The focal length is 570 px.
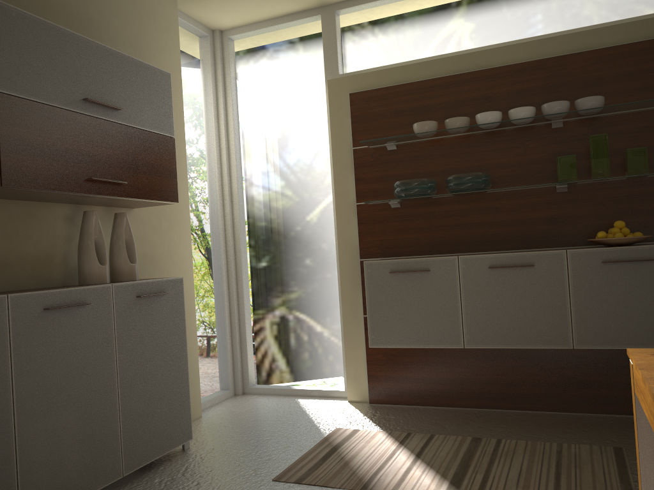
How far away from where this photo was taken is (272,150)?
4.53 m

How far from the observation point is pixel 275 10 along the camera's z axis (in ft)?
14.3

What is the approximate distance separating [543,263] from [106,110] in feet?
8.34

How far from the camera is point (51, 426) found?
2.46 metres

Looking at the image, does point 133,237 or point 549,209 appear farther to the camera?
point 549,209

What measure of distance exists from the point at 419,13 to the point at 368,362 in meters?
2.53

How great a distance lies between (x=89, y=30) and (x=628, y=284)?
3.37 m

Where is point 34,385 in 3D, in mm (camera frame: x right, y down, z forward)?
(-1238, 593, 2395)

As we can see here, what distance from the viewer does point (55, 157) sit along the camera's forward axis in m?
2.57

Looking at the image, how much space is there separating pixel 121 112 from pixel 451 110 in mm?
2116

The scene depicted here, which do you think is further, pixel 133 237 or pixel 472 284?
pixel 472 284

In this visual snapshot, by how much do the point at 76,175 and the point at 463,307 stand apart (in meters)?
2.28

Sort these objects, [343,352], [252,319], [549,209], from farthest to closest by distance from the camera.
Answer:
[252,319] > [343,352] > [549,209]

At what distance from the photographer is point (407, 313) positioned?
361cm

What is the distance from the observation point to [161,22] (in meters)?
3.89

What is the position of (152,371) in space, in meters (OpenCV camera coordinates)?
(-0.95, 0.69, 3.08)

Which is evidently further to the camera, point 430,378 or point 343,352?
point 343,352

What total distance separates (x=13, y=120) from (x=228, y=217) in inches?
91.1

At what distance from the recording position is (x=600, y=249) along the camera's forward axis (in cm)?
318

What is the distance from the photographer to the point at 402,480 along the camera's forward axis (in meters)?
2.68

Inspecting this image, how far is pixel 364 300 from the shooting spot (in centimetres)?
408

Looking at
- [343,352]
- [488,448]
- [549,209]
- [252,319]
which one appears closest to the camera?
[488,448]

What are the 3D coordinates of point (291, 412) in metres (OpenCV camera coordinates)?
(-0.25, 1.18, 3.99)
